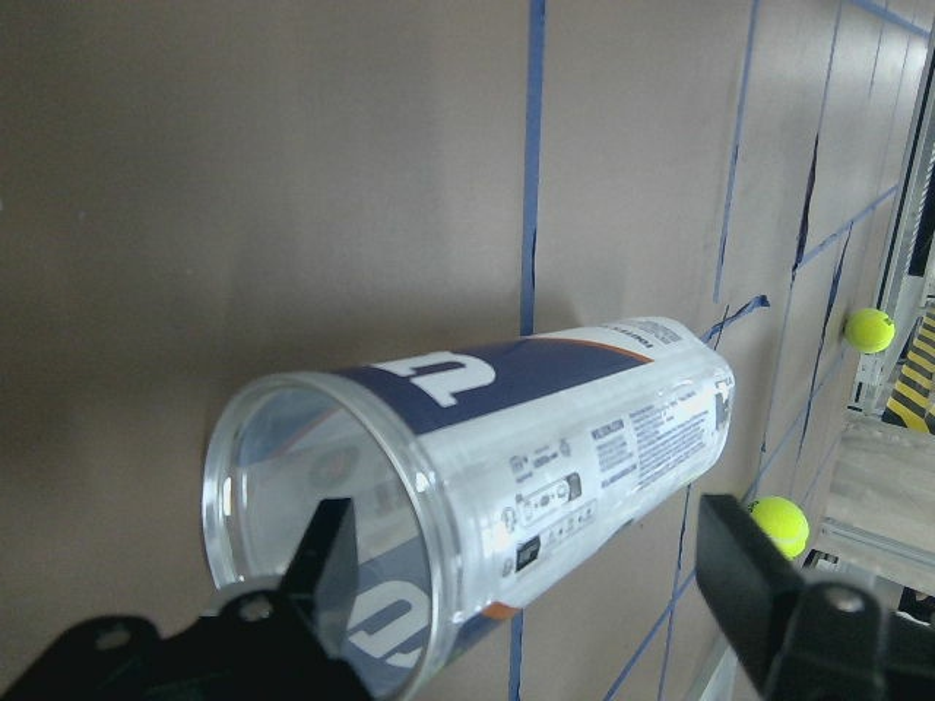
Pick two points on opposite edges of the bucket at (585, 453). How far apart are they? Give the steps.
Real size ≈ 7.0 cm
Edges: (385, 362), (554, 583)
Size in pixels = √((554 - 385)² + (583 - 362)²) = 278 px
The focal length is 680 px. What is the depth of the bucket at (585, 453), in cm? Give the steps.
Distance = focal length × real size / size in pixels = 680 × 7.0 / 278 = 17.1 cm
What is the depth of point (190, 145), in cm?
14.8
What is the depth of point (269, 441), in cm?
18.3
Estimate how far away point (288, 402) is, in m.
0.180
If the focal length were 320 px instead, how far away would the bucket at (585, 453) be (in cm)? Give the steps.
Distance = focal length × real size / size in pixels = 320 × 7.0 / 278 = 8.1 cm
